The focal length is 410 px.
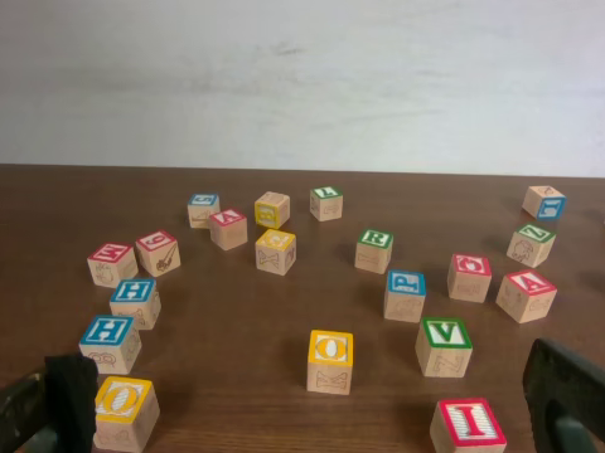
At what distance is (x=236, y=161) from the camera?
2.071ft

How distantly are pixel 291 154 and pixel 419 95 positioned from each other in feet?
0.65

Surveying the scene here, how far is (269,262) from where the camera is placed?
0.40 m

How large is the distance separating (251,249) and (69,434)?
361mm

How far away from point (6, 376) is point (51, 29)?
467 millimetres

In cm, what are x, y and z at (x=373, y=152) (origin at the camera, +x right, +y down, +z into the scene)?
(10.7, -11.0, 61.6)

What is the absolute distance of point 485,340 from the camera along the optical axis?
334 mm

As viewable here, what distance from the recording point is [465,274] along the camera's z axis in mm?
362

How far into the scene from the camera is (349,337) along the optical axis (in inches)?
11.53

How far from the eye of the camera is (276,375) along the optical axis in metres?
0.30

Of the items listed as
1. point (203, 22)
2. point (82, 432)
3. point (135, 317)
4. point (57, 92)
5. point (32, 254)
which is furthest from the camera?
point (57, 92)

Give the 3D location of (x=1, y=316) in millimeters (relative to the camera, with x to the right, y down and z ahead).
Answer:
(-262, 79, 351)

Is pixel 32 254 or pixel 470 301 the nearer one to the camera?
pixel 470 301

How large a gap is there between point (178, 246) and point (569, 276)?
40.7 centimetres

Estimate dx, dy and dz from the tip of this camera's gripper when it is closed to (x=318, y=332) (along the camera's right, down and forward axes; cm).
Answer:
(1.3, 4.3, 20.1)

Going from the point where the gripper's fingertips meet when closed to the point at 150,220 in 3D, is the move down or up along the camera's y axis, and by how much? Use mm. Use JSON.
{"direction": "up", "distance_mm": 41}

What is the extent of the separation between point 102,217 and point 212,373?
0.30 metres

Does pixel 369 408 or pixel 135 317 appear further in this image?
pixel 135 317

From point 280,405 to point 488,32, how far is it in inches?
20.19

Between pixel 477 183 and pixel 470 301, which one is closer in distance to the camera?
pixel 470 301

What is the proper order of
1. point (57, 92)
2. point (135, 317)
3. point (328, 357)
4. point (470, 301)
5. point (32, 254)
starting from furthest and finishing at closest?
point (57, 92), point (32, 254), point (470, 301), point (135, 317), point (328, 357)

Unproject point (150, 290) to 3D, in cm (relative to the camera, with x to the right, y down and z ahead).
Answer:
(-12.7, 5.3, 34.0)

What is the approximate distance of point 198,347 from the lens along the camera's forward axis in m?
0.32

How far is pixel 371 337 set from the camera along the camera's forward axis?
0.34 m

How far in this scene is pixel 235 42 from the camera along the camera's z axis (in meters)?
0.54

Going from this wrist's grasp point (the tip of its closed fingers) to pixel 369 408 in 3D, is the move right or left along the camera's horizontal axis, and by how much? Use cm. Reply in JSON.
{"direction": "right", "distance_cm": 4.8}

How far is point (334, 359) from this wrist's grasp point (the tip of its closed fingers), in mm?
191
